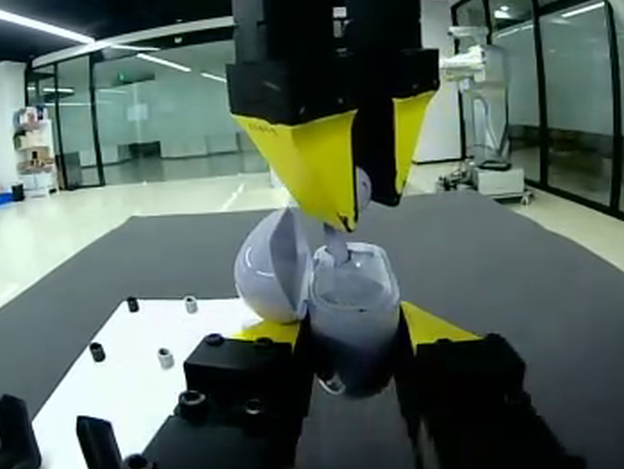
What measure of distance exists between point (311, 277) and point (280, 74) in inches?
2.74

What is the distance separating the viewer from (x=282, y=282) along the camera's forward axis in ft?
0.360

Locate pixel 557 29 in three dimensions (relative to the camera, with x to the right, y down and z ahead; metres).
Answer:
(2.097, -1.707, 2.365)

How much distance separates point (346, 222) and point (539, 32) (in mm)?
3712

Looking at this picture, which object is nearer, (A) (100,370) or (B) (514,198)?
(A) (100,370)

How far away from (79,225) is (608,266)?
3783 millimetres

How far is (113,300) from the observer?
13.98 inches

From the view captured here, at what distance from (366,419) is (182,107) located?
207.76 inches

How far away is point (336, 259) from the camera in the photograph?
0.121 meters

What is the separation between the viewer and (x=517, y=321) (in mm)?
258

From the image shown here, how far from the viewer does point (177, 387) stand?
224mm

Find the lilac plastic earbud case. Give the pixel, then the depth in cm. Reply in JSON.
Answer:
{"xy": [355, 305], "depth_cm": 11.1}

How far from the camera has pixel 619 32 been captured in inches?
66.06

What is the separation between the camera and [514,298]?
0.292m

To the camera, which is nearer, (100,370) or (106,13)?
(100,370)

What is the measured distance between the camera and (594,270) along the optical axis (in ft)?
0.988

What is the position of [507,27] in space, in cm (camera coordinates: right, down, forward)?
(199.5, -209.2, 305.7)

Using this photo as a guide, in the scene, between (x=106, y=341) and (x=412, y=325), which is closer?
(x=412, y=325)
